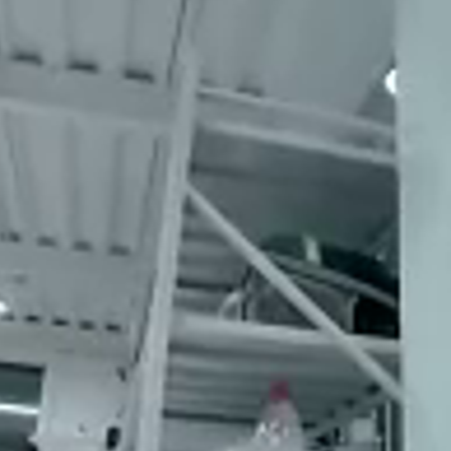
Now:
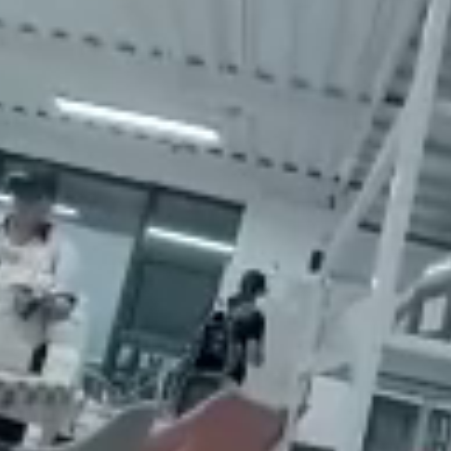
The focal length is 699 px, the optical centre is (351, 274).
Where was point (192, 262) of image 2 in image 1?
out of view
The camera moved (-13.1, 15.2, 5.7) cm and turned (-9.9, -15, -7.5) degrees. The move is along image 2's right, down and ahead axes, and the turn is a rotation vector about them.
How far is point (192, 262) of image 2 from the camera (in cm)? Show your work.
Same point in image 1: out of view, so can't triangulate
Estimated depth ~ 535.9 cm
